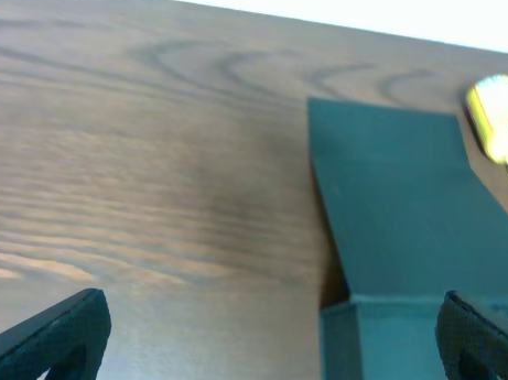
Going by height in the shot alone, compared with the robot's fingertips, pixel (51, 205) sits higher.
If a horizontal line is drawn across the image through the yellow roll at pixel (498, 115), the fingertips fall below it.
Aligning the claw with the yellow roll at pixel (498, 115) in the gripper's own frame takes 268 millimetres to the right and 41 millimetres down.
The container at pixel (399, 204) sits 362 millimetres from the camera.
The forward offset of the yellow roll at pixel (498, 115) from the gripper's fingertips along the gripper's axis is 340 millimetres.
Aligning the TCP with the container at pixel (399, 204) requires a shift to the right.
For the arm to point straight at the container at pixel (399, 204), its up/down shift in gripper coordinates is 107 millimetres down.
